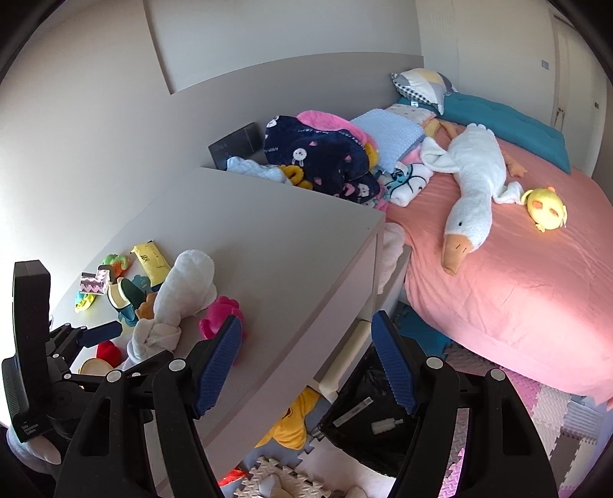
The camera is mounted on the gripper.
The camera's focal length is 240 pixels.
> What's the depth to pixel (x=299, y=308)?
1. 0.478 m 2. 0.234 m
2
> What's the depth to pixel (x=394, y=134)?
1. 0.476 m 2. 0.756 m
2
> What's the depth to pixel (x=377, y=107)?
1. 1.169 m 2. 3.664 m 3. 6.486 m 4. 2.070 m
1
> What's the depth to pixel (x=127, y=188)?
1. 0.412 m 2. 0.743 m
1
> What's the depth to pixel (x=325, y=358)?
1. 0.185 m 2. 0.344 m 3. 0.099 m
2
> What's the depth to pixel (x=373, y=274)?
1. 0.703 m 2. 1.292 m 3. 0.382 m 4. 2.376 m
3
